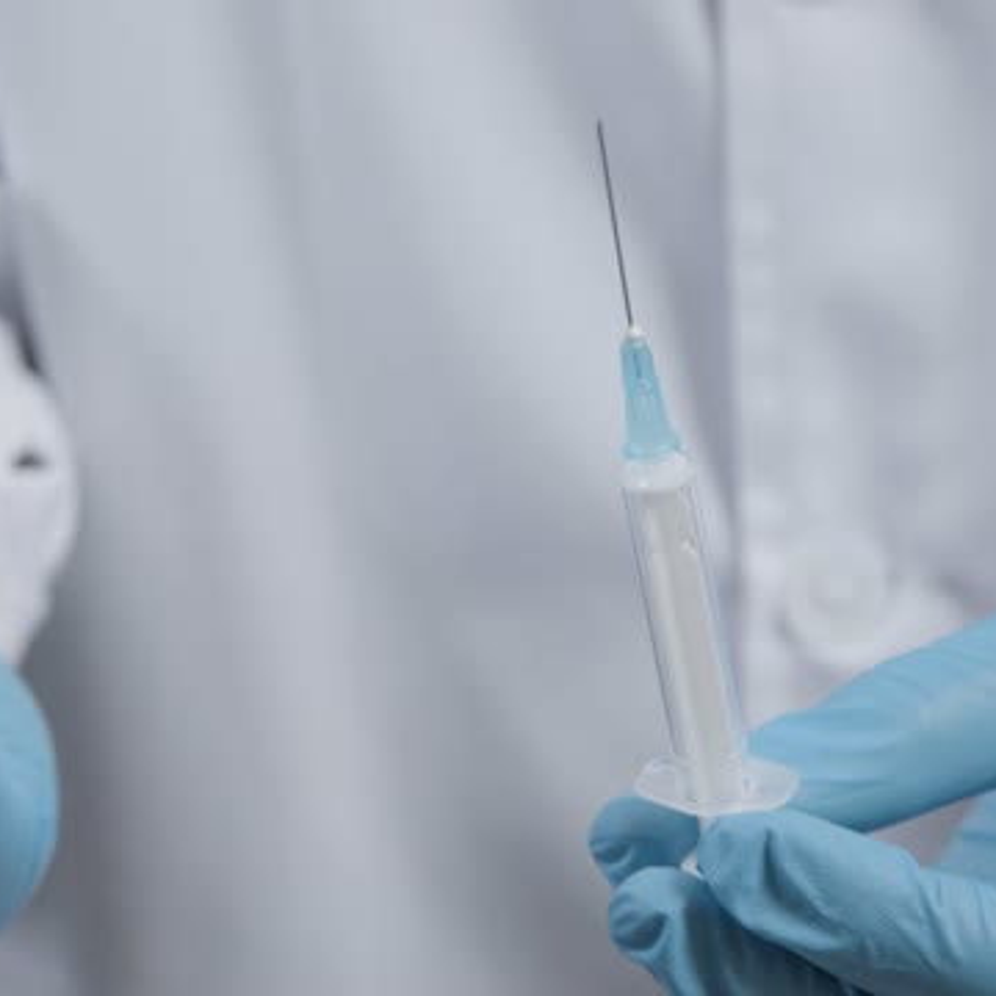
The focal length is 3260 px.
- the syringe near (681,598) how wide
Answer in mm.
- Just about 10 mm.
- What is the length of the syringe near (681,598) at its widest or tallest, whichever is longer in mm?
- My estimate is 103 mm.
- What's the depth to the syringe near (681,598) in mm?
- Depth: 483 mm.
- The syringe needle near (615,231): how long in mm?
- I make the syringe needle near (615,231) about 31 mm.
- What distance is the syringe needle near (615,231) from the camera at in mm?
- The camera is 471 mm from the syringe needle near (615,231).
